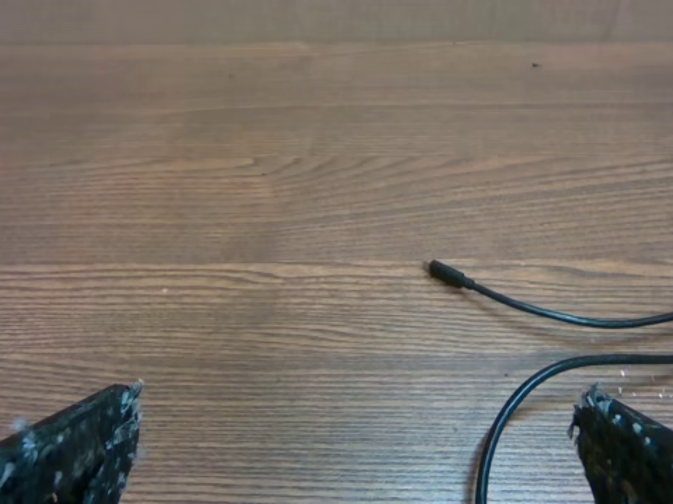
[request] How far does the spot at <192, 262> lie from the point of view of this shot? Tell me briefly.
[reply] Around 314 millimeters.
[request] How far does the spot at <201, 326> lie from the point of view of this shot? Tell me briefly.
[reply] Around 276 millimeters.
[request] How far does the spot at <613, 350> lie from the point of view of this shot? Tell me briefly.
[reply] Around 247 millimeters.
[request] How far does the spot at <96, 74> lie from the point of view of this shot? Tell me briefly.
[reply] Around 526 millimeters.
[request] How far does the spot at <592, 387> lie from the point of view of this shot? Tell me briefly.
[reply] Around 233 millimeters.
[request] How far does the spot at <227, 353> lie from the point of view of this shot? Tell me briefly.
[reply] Around 263 millimeters.
